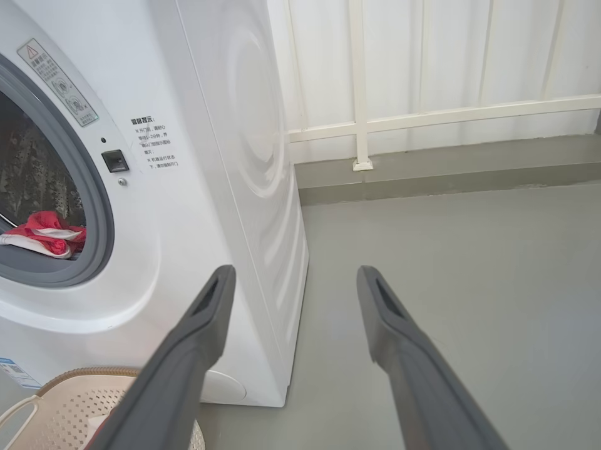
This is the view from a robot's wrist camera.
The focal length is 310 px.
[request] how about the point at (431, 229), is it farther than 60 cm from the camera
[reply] yes
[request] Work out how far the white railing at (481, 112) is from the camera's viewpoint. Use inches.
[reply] 37.7 in
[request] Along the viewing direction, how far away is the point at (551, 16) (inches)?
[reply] 33.6 in
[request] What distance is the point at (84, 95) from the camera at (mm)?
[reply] 266 mm
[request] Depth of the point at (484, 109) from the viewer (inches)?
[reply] 37.5 in
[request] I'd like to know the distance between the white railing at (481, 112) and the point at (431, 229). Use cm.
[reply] 42.0 cm
